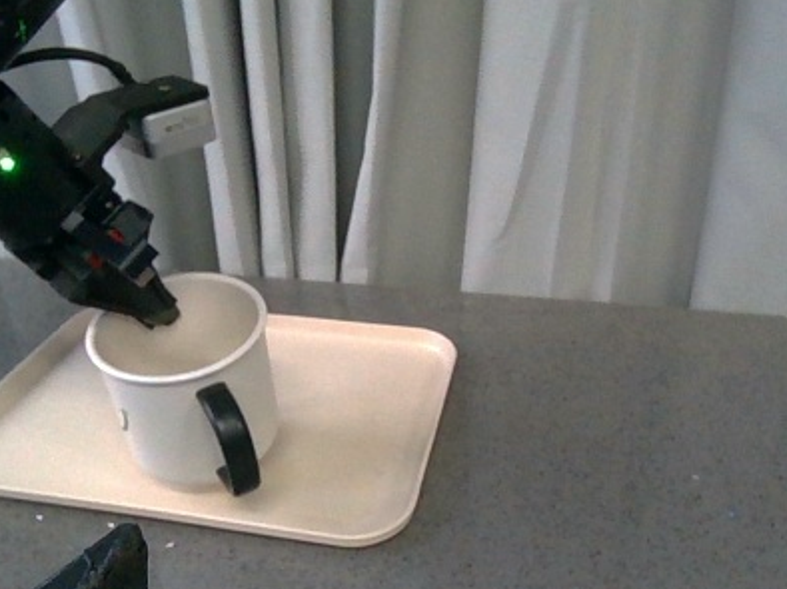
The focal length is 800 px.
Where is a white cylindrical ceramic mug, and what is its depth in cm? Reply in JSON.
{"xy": [192, 382], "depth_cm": 41.6}
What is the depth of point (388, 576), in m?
0.418
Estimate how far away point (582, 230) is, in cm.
64.4
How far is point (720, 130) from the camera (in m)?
0.579
